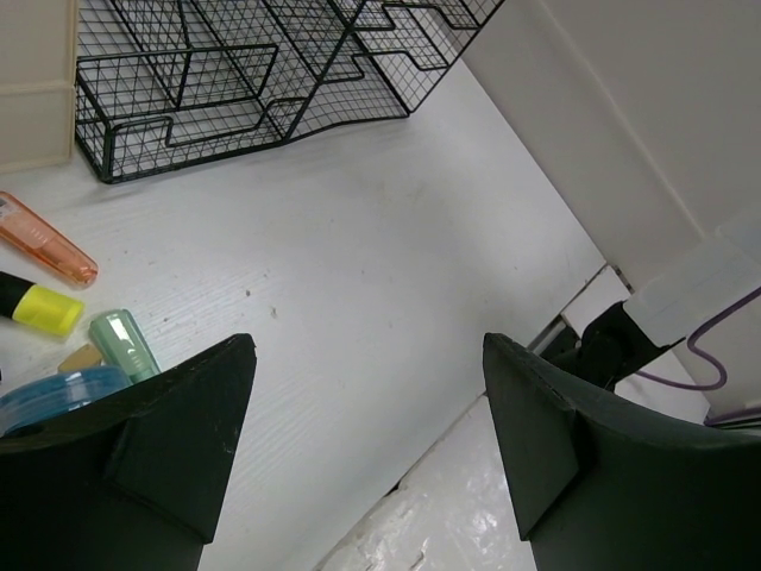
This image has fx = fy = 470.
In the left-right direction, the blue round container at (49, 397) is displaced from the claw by 17.3 cm left.
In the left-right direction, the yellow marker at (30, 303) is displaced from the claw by 22.2 cm left.
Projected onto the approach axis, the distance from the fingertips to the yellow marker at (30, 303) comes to 10.0 cm.
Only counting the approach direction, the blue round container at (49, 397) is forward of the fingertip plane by 3.0 cm.
